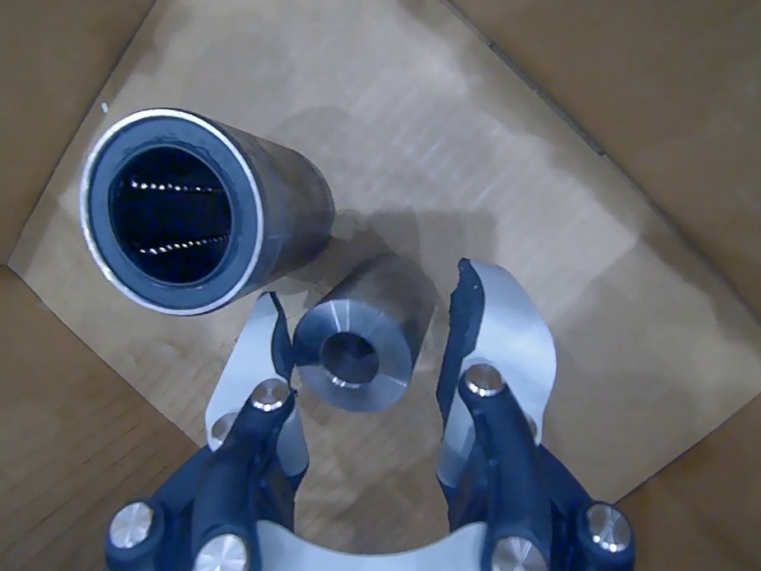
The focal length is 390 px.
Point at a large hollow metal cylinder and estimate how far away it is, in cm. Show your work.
Pixel: (155, 179)
Edges: (166, 312), (233, 128)
Size in pixels = sqrt((233 - 166)^2 + (312 - 128)^2) = 196 px
Actual size ≈ 4.8 cm
Depth = focal length * actual size / size in pixels = 390 * 4.8 / 196 = 9.6 cm
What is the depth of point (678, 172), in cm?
11.0
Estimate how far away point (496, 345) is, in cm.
8.4
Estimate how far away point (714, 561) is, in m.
0.12
